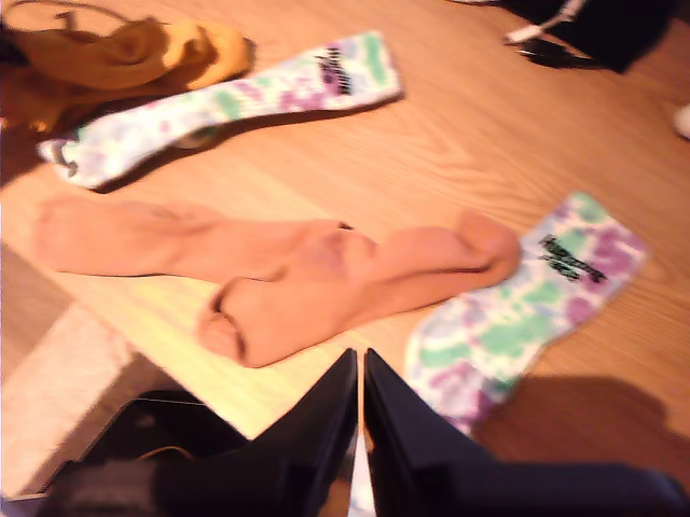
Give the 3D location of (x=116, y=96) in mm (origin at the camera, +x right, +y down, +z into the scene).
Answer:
(-206, -145, 430)

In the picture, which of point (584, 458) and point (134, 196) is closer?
point (584, 458)

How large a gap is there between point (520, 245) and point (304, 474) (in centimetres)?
32.5

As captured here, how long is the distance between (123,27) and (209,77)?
84 mm

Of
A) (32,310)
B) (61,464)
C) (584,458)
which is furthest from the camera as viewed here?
(32,310)

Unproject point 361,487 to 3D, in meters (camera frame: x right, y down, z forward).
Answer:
(0.006, 0.152, 0.328)

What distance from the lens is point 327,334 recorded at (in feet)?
1.237

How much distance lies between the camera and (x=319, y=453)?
80mm

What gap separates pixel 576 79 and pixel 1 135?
52.0cm

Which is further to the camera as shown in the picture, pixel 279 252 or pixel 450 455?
pixel 279 252

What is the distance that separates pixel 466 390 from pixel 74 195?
355 millimetres

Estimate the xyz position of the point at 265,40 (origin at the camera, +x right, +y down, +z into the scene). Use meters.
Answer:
(-0.081, -0.208, 0.460)

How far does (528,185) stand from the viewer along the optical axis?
412 mm

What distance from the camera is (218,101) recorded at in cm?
40.0

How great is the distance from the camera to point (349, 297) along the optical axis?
369 mm

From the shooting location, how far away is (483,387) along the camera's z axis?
35.0 centimetres

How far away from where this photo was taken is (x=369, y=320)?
0.382m

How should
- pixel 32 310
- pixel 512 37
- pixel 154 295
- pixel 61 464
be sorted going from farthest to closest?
pixel 32 310, pixel 61 464, pixel 512 37, pixel 154 295

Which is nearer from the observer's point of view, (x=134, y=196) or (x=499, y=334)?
(x=499, y=334)

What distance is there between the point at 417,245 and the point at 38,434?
3.643 ft

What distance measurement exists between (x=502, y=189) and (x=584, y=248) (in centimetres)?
8.0

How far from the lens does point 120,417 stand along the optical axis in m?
0.967

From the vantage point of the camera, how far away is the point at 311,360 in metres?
0.376
